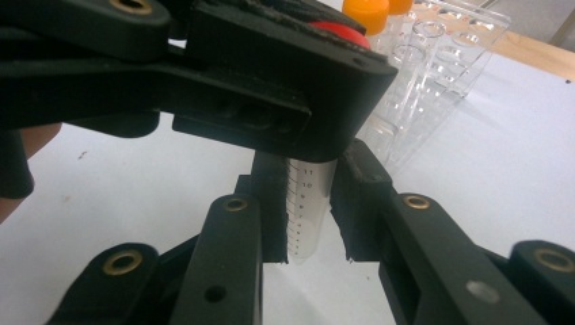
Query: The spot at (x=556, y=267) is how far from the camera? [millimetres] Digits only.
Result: 64
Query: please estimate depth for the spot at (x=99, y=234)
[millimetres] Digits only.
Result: 194
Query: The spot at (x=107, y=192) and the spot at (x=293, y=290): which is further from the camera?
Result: spot at (x=107, y=192)
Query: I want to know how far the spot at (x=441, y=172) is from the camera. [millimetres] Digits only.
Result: 220
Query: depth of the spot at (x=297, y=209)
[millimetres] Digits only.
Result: 115
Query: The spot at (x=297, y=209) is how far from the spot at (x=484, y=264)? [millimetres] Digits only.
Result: 66
